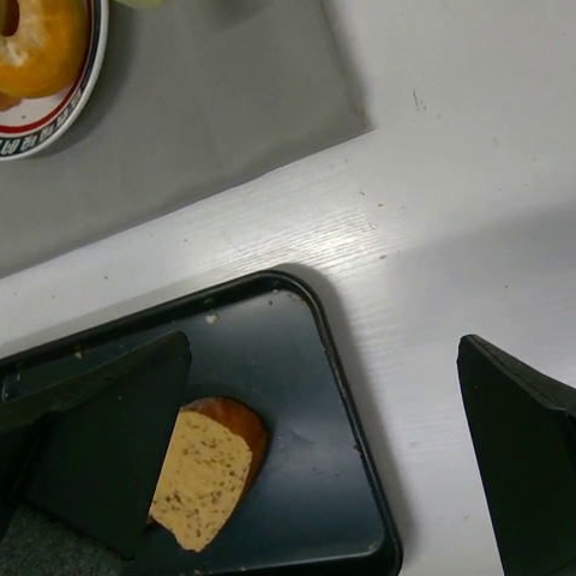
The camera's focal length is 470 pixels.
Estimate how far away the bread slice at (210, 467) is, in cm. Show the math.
True size: about 12.3 cm
Edges: (186, 549), (231, 400)
Size in pixels = sqrt((231 - 186)^2 + (549 - 400)^2) = 156 px
Depth = focal length * true size / size in pixels = 470 * 12.3 / 156 = 37.1 cm
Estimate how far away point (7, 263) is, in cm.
38.5
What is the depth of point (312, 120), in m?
0.297
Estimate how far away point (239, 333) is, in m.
0.346
